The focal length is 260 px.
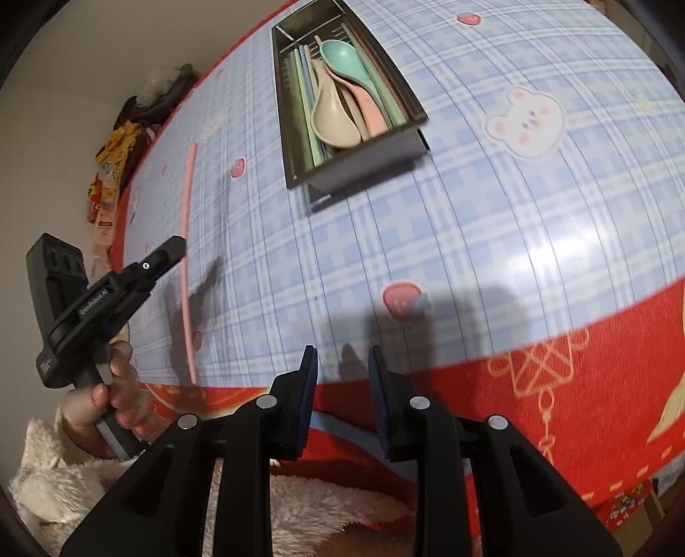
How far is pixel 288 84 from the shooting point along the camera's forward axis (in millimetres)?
184

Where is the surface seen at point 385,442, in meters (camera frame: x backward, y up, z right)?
(-0.069, -0.048, 0.014)

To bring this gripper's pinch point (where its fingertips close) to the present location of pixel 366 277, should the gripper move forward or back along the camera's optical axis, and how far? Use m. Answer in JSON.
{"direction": "forward", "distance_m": 0.043}

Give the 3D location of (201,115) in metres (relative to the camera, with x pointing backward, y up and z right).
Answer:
(-0.349, 0.301, -0.248)

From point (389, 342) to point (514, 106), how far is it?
0.607 ft

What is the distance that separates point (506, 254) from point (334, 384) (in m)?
0.143

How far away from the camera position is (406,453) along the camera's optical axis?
2.56 inches

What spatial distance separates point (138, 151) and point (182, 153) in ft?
2.020

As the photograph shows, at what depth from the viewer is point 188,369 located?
0.982 ft

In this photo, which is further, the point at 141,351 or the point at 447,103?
the point at 141,351

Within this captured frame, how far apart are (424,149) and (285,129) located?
0.100 m

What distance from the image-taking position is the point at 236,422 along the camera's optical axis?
0.216ft

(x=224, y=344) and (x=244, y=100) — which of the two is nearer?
(x=224, y=344)

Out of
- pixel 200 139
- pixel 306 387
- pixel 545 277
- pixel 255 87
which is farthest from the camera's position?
pixel 200 139

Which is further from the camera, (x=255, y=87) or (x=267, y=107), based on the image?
(x=255, y=87)

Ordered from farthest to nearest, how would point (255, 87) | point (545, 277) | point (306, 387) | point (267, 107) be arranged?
point (255, 87) > point (267, 107) > point (545, 277) > point (306, 387)

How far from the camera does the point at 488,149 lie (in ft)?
0.430

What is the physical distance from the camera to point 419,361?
15.1cm

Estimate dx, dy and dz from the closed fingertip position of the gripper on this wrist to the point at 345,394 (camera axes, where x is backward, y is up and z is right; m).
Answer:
(-0.047, -0.042, 0.002)

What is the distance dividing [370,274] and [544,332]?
0.116 meters

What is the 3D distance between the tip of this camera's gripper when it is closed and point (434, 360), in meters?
0.058

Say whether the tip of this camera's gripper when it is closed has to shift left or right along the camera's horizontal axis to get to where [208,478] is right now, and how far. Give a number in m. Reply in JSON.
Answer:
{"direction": "left", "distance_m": 0.040}

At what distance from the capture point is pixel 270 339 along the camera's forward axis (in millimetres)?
216

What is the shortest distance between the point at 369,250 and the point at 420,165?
0.067 meters

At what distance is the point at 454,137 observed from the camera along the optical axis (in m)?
0.143

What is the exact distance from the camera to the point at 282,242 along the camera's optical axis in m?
0.214

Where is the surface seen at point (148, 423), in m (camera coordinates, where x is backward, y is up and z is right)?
(-0.172, -0.129, -0.180)
